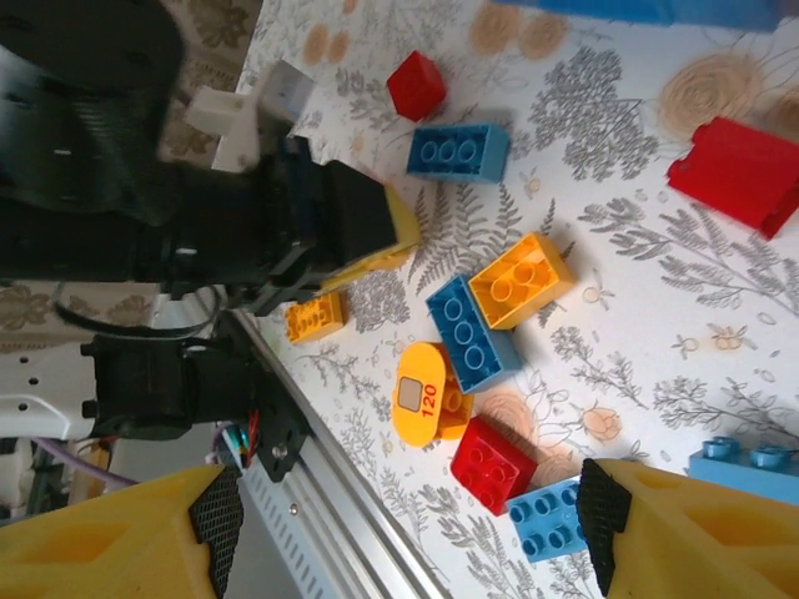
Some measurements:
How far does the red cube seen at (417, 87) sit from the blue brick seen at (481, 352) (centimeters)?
18.3 centimeters
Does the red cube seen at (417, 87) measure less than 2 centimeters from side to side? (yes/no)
no
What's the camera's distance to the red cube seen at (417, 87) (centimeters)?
32.7 centimeters
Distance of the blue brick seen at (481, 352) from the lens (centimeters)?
27.4 centimeters
